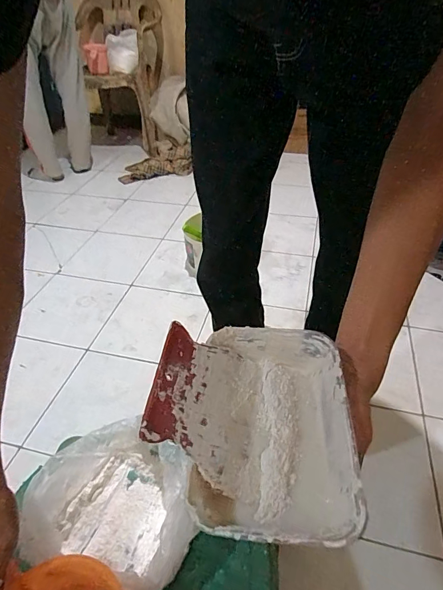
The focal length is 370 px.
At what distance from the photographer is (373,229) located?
14.26 inches

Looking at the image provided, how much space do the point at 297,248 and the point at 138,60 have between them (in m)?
1.359

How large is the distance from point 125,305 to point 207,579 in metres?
0.861

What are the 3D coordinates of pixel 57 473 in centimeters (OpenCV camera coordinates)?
(-21.4, 23.3, 48.2)

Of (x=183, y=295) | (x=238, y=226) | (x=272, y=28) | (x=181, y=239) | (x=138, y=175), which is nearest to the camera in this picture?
(x=272, y=28)

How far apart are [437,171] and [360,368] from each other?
7.38 inches

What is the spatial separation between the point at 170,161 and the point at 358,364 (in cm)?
176.1

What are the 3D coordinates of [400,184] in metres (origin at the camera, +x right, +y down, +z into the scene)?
(0.168, -0.104, 0.347)

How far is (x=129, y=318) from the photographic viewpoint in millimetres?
1131

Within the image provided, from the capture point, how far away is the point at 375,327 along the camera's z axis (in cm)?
34.3

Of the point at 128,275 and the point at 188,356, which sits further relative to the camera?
the point at 128,275

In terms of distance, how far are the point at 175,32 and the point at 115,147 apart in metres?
0.720

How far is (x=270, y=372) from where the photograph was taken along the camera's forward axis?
0.342 meters

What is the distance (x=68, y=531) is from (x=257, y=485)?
34.0cm

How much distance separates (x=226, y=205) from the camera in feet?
2.021

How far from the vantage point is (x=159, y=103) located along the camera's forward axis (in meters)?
1.982

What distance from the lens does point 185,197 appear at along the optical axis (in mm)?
1727

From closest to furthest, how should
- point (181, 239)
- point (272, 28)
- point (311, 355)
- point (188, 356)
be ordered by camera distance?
point (188, 356)
point (311, 355)
point (272, 28)
point (181, 239)

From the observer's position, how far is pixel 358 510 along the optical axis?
0.234m

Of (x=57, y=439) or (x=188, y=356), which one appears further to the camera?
(x=57, y=439)

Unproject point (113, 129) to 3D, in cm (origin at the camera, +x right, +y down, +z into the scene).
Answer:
(-61.3, -93.6, 209.3)

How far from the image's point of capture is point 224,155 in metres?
0.585

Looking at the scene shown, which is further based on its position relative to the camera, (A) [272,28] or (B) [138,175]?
(B) [138,175]
